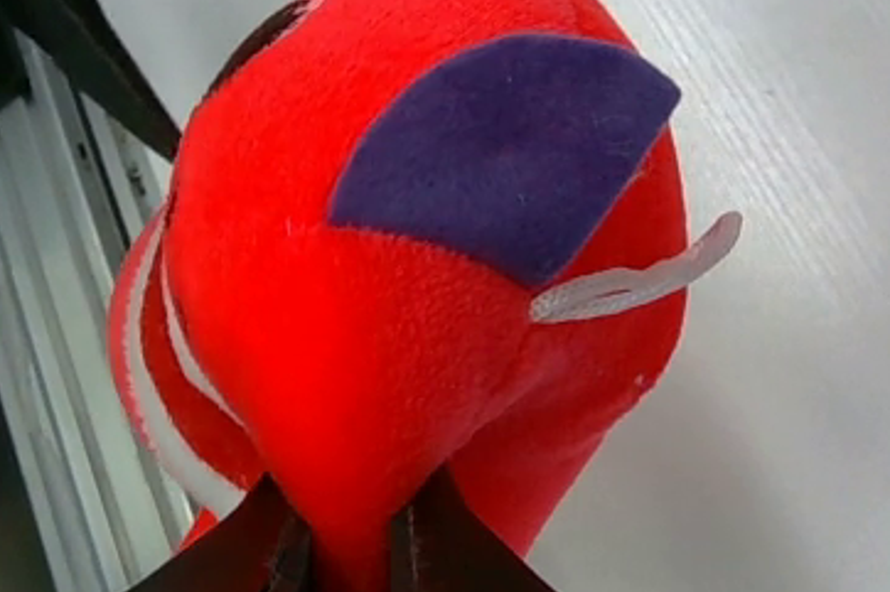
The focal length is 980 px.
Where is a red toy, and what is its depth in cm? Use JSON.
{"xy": [414, 264], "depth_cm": 11.6}
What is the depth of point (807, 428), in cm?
36.2
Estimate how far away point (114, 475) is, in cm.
48.5
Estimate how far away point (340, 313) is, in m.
0.114
